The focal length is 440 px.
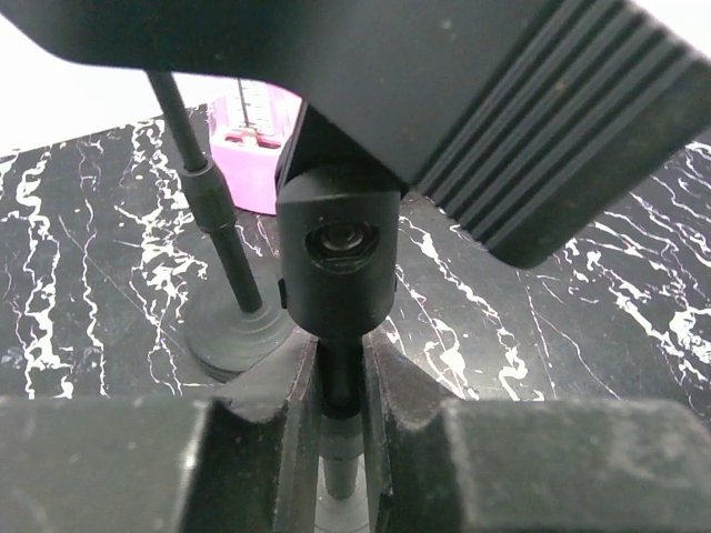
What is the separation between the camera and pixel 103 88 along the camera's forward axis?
0.506 meters

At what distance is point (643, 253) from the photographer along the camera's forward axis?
362mm

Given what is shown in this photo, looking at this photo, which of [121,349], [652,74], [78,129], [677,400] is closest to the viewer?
[652,74]

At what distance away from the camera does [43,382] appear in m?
0.316

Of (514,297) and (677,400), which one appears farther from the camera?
(514,297)

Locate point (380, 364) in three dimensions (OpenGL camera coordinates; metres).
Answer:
(0.008, -0.022, -0.100)

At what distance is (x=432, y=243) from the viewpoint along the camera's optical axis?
1.256ft

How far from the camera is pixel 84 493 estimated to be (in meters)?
0.030

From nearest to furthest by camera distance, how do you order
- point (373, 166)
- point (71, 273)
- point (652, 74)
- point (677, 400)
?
point (652, 74), point (373, 166), point (677, 400), point (71, 273)

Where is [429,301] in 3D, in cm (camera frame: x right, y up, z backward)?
(6.5, -2.5, -34.4)

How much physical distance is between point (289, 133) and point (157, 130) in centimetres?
24.2

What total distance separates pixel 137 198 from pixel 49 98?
0.180m

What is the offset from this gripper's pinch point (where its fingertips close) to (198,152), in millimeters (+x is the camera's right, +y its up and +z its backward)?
(-74, 78, -71)

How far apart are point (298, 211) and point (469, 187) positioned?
0.031m

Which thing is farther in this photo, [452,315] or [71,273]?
[71,273]

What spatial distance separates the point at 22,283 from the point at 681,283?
21.75 inches

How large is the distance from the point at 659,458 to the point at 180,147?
224 millimetres

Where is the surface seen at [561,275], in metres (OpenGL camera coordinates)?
(0.174, -0.005, -0.352)

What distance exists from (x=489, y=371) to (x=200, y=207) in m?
0.218

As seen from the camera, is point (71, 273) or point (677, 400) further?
point (71, 273)

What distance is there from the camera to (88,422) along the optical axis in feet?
0.108

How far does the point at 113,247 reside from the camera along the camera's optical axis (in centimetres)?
40.2

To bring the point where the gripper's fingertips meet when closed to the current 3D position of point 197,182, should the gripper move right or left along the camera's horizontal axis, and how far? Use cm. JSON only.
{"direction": "left", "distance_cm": 7.6}

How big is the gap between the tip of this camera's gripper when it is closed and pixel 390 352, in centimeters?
4.3

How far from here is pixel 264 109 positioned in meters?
0.363

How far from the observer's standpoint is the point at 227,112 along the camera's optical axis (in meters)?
0.375

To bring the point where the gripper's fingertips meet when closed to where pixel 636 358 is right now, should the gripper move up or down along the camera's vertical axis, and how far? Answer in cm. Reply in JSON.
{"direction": "down", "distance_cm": 4.4}
